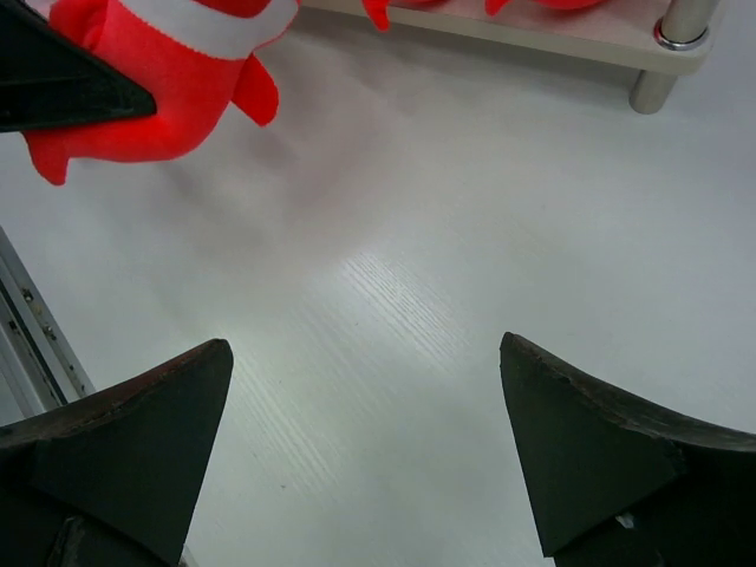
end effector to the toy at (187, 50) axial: 19.0 centimeters
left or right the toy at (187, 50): Left
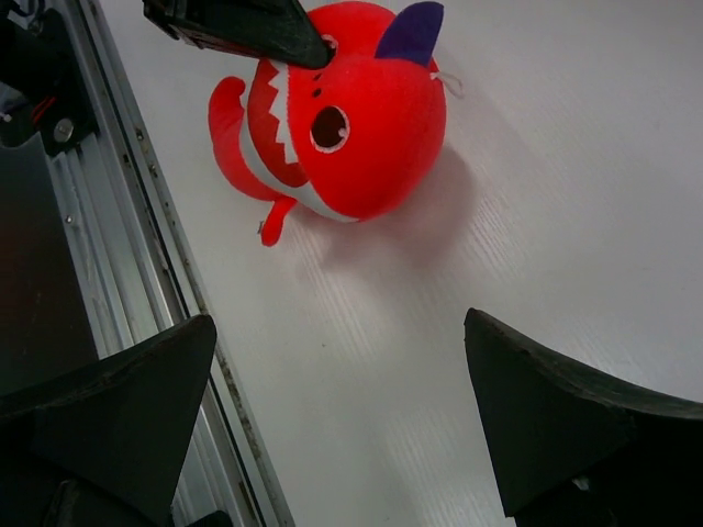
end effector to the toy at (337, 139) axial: 11.1 centimeters
